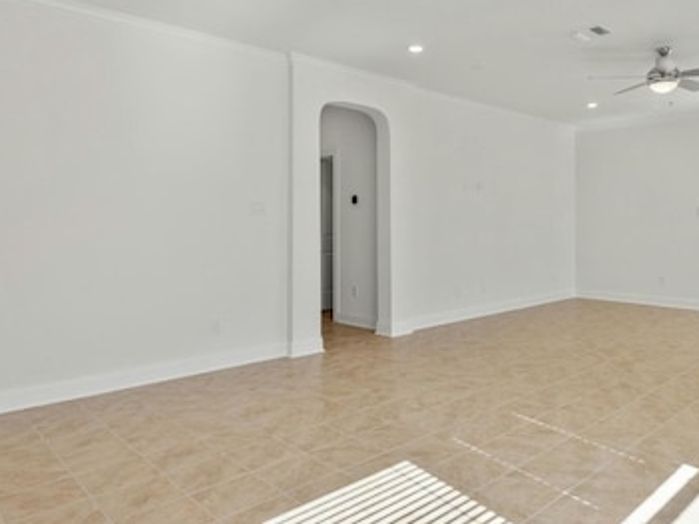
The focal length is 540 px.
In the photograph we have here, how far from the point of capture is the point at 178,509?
270 centimetres

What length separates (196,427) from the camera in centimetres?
372

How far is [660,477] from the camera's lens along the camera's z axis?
2562mm

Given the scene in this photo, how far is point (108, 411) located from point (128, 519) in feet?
5.33

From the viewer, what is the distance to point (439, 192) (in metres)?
6.61

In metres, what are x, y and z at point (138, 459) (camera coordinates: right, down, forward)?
(-1.13, 1.08, 3.29)

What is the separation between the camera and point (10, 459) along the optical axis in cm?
342

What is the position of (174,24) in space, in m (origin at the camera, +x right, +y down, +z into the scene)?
(-1.40, -1.97, 4.70)

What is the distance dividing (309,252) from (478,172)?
115 inches

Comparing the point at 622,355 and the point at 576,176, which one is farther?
the point at 576,176

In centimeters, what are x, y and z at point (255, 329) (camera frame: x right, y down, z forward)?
(-81, 62, 528)

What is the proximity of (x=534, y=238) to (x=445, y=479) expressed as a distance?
19.1ft

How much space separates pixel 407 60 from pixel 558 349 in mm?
3257

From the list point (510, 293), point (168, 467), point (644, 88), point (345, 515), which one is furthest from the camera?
point (510, 293)

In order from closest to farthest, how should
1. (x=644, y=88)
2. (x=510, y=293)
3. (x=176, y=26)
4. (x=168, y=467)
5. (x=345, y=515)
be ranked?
(x=345, y=515) < (x=168, y=467) < (x=176, y=26) < (x=644, y=88) < (x=510, y=293)

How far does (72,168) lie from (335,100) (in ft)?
8.04

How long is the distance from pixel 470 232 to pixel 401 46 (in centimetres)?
289

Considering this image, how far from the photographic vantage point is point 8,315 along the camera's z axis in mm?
4208

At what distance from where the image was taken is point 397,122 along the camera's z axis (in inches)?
239

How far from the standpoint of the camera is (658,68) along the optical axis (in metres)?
4.52

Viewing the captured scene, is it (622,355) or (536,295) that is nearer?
(622,355)

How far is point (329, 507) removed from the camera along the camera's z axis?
8.48ft

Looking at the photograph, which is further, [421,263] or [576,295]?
[576,295]
